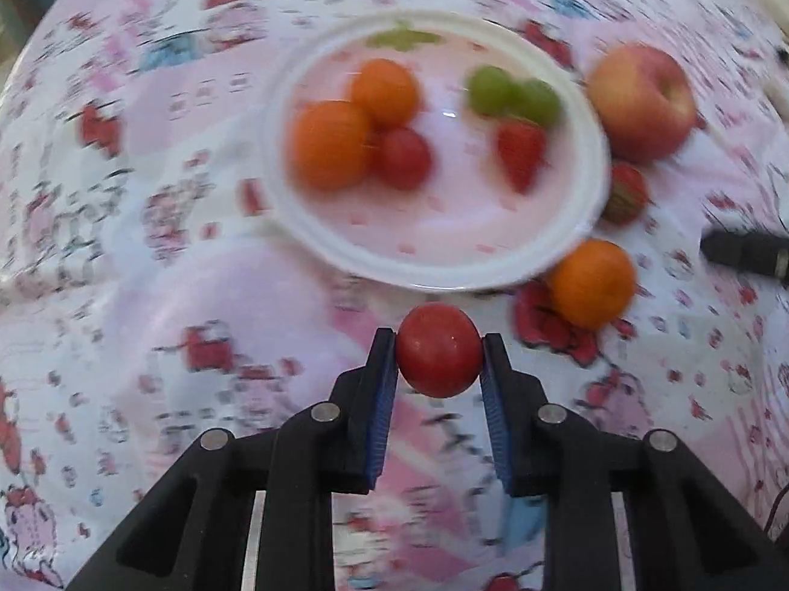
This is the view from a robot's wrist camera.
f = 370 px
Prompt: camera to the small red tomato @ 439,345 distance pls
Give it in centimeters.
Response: 10.0 centimeters

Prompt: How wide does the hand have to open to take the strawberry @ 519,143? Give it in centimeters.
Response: 2.6 centimeters

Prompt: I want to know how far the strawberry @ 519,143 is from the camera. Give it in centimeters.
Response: 19.0 centimeters

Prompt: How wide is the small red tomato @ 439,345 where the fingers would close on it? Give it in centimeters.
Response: 2.5 centimeters

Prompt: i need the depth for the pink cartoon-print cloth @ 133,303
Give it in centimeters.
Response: 13.7 centimeters

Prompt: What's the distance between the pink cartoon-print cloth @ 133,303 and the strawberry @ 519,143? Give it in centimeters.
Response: 21.7 centimeters

